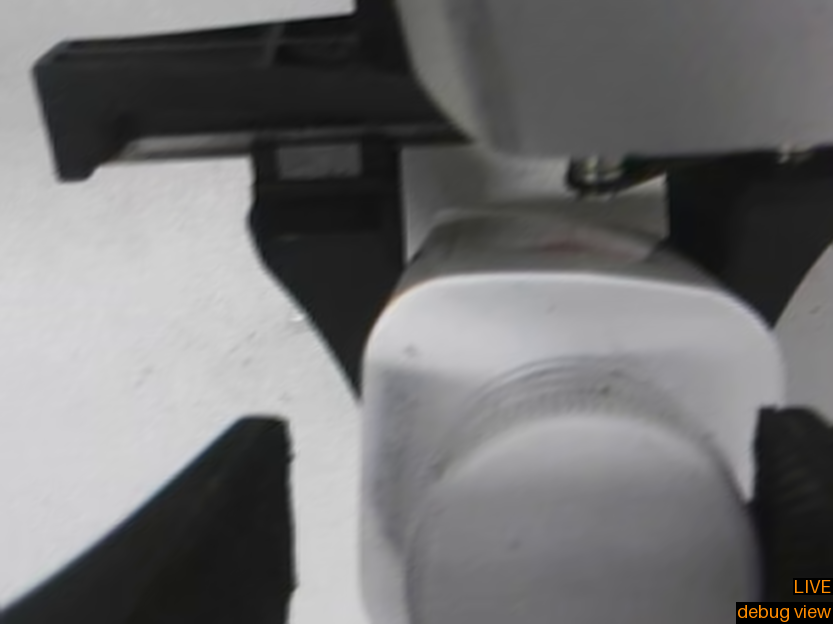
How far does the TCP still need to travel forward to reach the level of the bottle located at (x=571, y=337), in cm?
1.4 cm

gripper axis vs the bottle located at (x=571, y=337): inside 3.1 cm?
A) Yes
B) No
A

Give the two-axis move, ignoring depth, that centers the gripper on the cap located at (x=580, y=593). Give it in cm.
right: 0.5 cm and down: 0.0 cm

